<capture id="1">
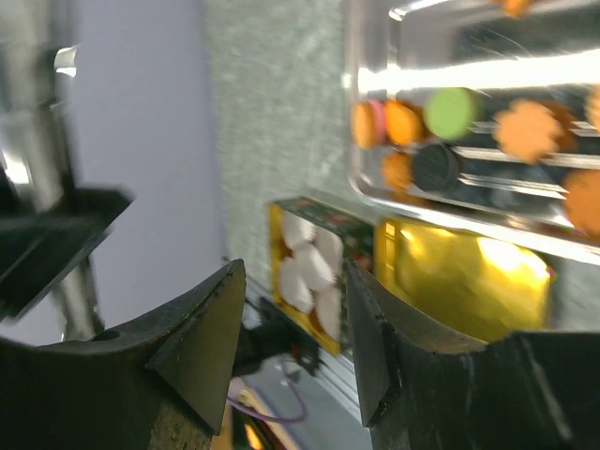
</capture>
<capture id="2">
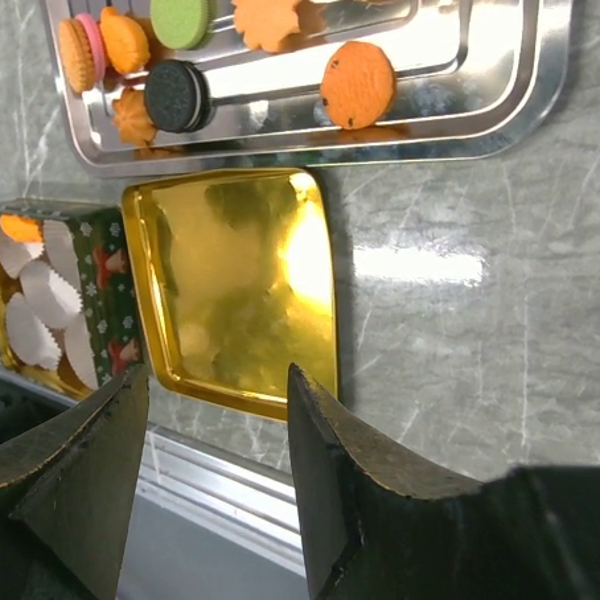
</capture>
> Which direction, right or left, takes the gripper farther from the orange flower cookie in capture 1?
left
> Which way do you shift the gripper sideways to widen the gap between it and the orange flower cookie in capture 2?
right
